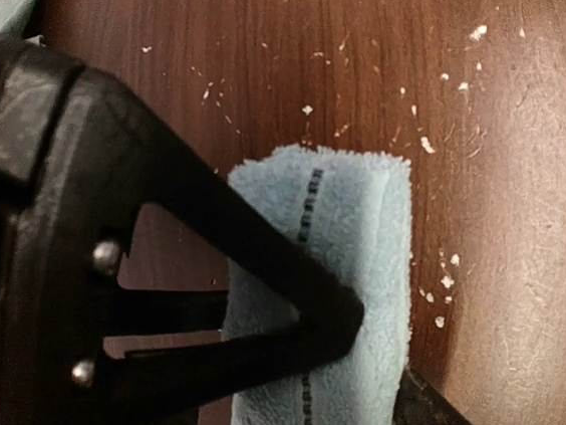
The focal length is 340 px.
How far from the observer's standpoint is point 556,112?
3.33 inches

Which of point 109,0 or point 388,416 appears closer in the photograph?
point 388,416

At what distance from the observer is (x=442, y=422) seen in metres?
0.06

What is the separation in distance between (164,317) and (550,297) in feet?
0.42

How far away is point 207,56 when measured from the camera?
0.14 metres

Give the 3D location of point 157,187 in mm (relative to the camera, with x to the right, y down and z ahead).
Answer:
(-18, -4, 47)

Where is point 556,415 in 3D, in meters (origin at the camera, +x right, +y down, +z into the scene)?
(0.107, 0.080, 0.086)

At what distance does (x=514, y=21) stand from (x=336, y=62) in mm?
70

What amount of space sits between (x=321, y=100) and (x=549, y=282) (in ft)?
0.35

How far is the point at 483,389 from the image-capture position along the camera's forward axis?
0.327 feet

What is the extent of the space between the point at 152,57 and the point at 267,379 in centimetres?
16.2

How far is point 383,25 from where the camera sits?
108mm

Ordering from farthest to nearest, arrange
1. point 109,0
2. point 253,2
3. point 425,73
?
point 109,0 > point 253,2 > point 425,73

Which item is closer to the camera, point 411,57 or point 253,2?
point 411,57

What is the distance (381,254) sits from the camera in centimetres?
9.0

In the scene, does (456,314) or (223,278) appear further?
(223,278)

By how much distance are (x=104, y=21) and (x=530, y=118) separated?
0.24 m

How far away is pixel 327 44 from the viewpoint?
118mm

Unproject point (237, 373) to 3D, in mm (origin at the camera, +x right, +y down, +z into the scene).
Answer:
(-10, 34, 65)

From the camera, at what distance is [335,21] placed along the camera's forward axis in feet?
0.38

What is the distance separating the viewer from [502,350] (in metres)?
0.10

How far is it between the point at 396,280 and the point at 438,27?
0.09 m

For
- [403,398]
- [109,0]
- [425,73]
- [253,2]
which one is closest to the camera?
[403,398]
